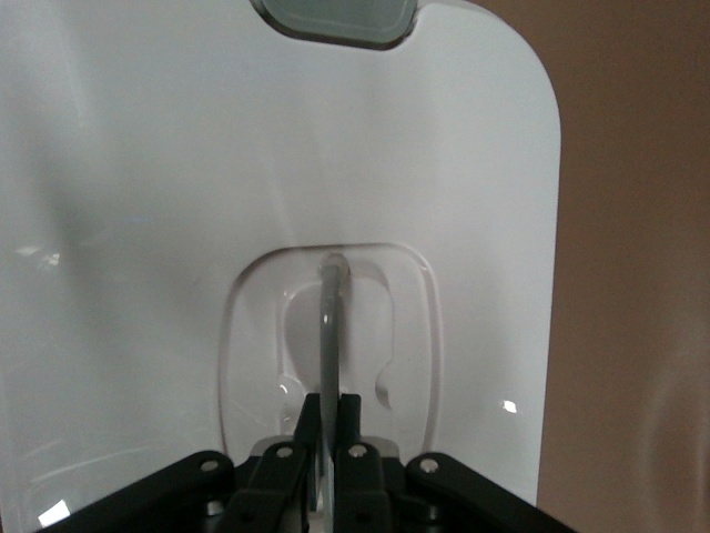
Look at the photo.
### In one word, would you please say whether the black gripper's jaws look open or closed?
Closed

### Range to the spot at pixel (629, 354), in centimetres? Digits only.
48.5

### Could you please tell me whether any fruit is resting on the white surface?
No, there is no fruit on the white surface.

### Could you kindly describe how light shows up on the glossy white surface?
There are a few small, bright reflections on the glossy white surface.

### I'd like to know which is nearer the camera: the spot at pixel (362, 376) or the thin grey handle at (328, 333).
thin grey handle at (328, 333)

